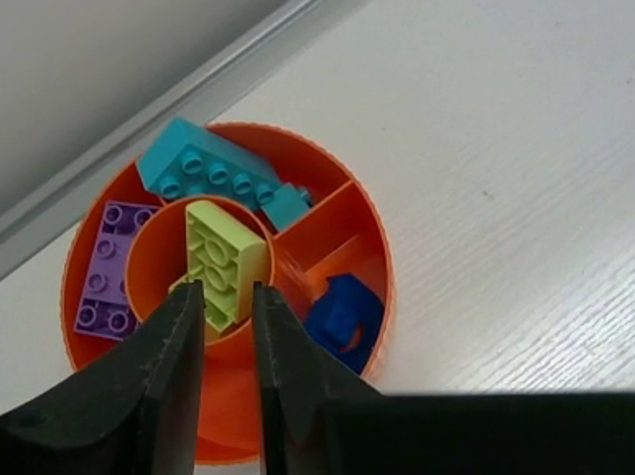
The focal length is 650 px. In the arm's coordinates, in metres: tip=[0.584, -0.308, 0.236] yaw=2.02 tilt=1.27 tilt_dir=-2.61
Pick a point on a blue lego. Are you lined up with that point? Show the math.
Blue lego: pixel (349, 308)
Going straight down, the gripper lands at: (344, 399)
Offset right in the picture: about 0.012 m
Offset up in the picture: about 0.036 m
Picture right, in the arm's axes = (cos(yaw), sin(yaw)) = (cos(2.02), sin(2.02)) = (-0.434, 0.901)
Picture up, in the arm's axes = (-sin(yaw), cos(yaw)) = (-0.901, -0.434)
Move = offset right * picture right + offset up * picture up = 0.012 * (-0.434, 0.901) + 0.036 * (-0.901, -0.434) = (-0.038, -0.005) m
Target = tip + move = (0.584, -0.308) + (-0.038, -0.005) = (0.546, -0.313) m
Distance to move = sqrt((-0.038)^2 + (-0.005)^2) = 0.038 m
Lined up (within 0.02 m)? 0.038 >= 0.02, so no
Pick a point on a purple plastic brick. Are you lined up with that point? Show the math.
Purple plastic brick: pixel (104, 314)
Going straight down, the gripper lands at: (344, 399)
Offset right in the picture: about -0.096 m
Offset up in the picture: about 0.032 m
Picture right, in the arm's axes = (cos(yaw), sin(yaw)) = (cos(2.02), sin(2.02)) = (-0.434, 0.901)
Picture up, in the arm's axes = (-sin(yaw), cos(yaw)) = (-0.901, -0.434)
Move = offset right * picture right + offset up * picture up = -0.096 * (-0.434, 0.901) + 0.032 * (-0.901, -0.434) = (0.013, -0.100) m
Target = tip + move = (0.584, -0.308) + (0.013, -0.100) = (0.597, -0.408) m
Distance to move = sqrt(0.013^2 + (-0.100)^2) = 0.101 m
Lined up (within 0.02 m)? 0.101 >= 0.02, so no
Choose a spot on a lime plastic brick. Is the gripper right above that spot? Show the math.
Lime plastic brick: pixel (224, 250)
Going straight down, the gripper lands at: (344, 399)
Offset right in the picture: about -0.028 m
Offset up in the picture: about 0.045 m
Picture right, in the arm's axes = (cos(yaw), sin(yaw)) = (cos(2.02), sin(2.02)) = (-0.434, 0.901)
Picture up, in the arm's axes = (-sin(yaw), cos(yaw)) = (-0.901, -0.434)
Move = offset right * picture right + offset up * picture up = -0.028 * (-0.434, 0.901) + 0.045 * (-0.901, -0.434) = (-0.028, -0.045) m
Target = tip + move = (0.584, -0.308) + (-0.028, -0.045) = (0.556, -0.353) m
Distance to move = sqrt((-0.028)^2 + (-0.045)^2) = 0.053 m
Lined up (within 0.02 m)? 0.053 >= 0.02, so no
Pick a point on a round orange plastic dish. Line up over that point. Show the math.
Round orange plastic dish: pixel (338, 237)
Going straight down, the gripper lands at: (344, 399)
Offset right in the picture: about 0.007 m
Offset up in the picture: about 0.073 m
Picture right, in the arm's axes = (cos(yaw), sin(yaw)) = (cos(2.02), sin(2.02)) = (-0.434, 0.901)
Picture up, in the arm's axes = (-sin(yaw), cos(yaw)) = (-0.901, -0.434)
Move = offset right * picture right + offset up * picture up = 0.007 * (-0.434, 0.901) + 0.073 * (-0.901, -0.434) = (-0.069, -0.025) m
Target = tip + move = (0.584, -0.308) + (-0.069, -0.025) = (0.515, -0.333) m
Distance to move = sqrt((-0.069)^2 + (-0.025)^2) = 0.073 m
Lined up before the move (within 0.02 m)? 0.073 >= 0.02, so no
